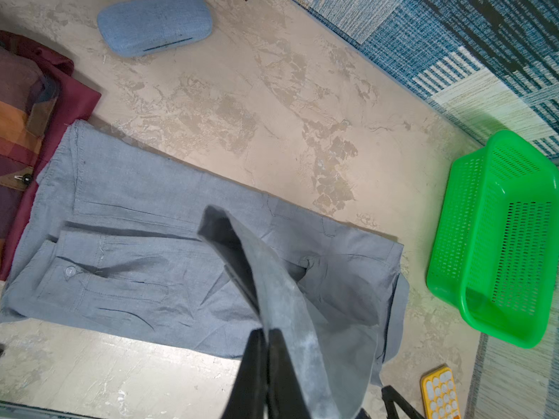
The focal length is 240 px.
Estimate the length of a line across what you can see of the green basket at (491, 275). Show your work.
Actual span ≈ 37.3 cm
Opposite edges: (480, 330), (520, 138)
Apparent span = √((520 − 480)² + (330 − 138)²) = 196 px
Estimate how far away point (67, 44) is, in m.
0.339
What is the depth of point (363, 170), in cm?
48.7
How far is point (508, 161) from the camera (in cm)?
53.9
